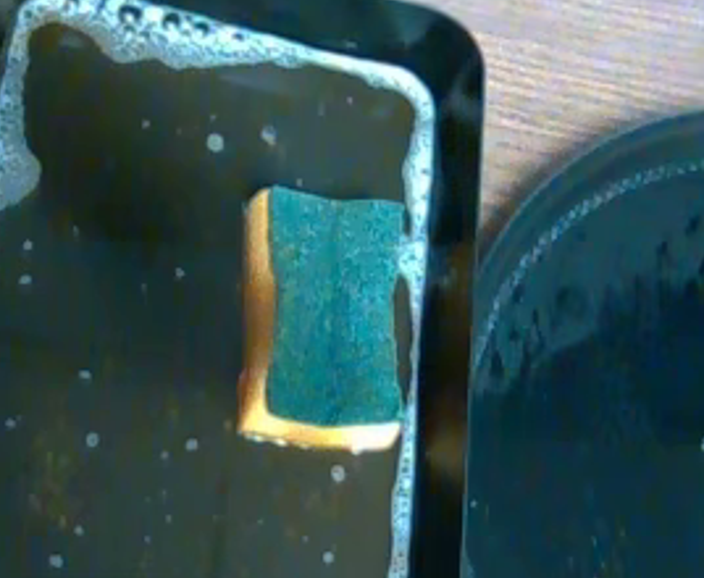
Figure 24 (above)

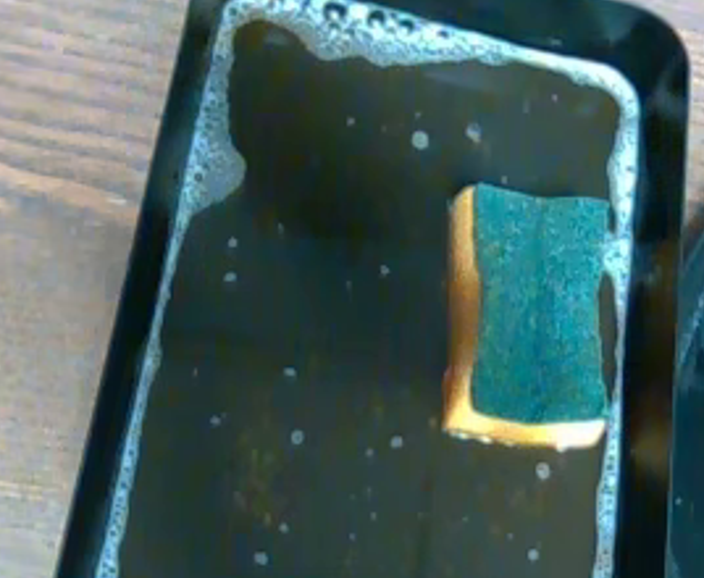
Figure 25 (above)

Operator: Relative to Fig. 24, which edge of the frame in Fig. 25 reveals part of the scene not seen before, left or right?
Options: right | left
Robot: left
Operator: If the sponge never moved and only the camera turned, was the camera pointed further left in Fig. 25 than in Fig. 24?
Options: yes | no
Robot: yes
